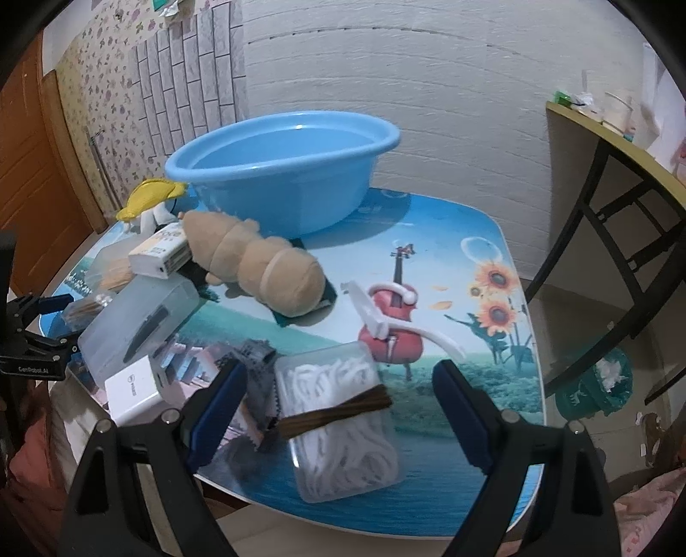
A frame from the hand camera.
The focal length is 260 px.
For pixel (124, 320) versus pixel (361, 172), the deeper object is pixel (361, 172).
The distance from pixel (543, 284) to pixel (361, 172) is 1.104m.
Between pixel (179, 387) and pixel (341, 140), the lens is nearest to pixel (179, 387).
